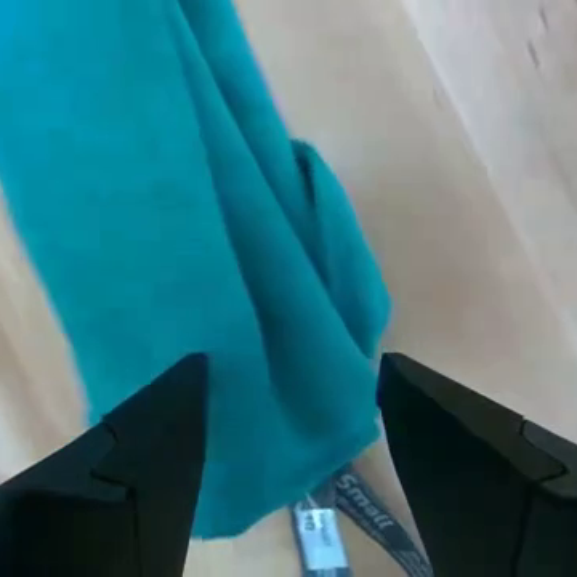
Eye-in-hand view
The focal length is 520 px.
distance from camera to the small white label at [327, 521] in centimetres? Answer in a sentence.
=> The camera is 16.1 centimetres from the small white label at [327, 521].
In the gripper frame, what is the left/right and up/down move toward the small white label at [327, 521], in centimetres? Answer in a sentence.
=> To center the small white label at [327, 521] on the tool axis, the gripper moves 1.3 centimetres right and 6.8 centimetres down.
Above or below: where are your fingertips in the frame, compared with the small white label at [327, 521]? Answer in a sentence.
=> In the frame, the fingertips are above the small white label at [327, 521].
